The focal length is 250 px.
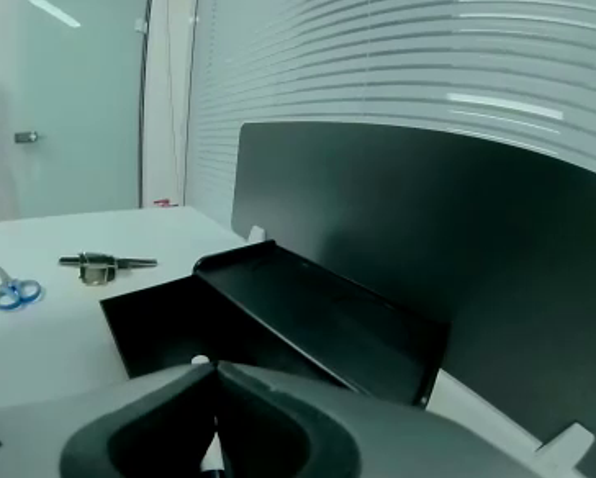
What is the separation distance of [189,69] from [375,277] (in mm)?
835

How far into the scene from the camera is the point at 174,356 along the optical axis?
215 mm

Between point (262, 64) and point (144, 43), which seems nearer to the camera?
point (262, 64)

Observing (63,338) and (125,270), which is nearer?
(63,338)

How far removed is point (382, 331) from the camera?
8.91 inches

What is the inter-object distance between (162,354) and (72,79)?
1819 mm

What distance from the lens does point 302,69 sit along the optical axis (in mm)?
400

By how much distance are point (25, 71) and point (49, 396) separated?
1.947 meters

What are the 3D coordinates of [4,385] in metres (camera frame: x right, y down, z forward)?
(-0.244, 0.136, 0.095)

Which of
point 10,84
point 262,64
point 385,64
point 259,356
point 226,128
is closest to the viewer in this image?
point 259,356

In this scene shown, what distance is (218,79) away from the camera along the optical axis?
0.580m

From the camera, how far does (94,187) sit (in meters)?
1.263

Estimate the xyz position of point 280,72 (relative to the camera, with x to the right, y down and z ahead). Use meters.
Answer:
(-0.016, -0.319, 0.435)

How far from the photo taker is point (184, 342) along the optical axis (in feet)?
0.771

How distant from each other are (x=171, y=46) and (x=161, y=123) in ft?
2.048

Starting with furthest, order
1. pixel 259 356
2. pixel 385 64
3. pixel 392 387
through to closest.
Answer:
1. pixel 385 64
2. pixel 259 356
3. pixel 392 387

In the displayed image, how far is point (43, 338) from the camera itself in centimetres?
16.0

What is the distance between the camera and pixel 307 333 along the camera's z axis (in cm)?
20.4

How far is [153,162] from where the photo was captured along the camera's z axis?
165.3 cm

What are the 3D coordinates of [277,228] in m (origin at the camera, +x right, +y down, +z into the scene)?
(-0.035, -0.019, 0.444)

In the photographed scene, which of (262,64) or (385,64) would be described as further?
(262,64)

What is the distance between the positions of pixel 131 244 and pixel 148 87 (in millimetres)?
1442

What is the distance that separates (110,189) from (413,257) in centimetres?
177.2
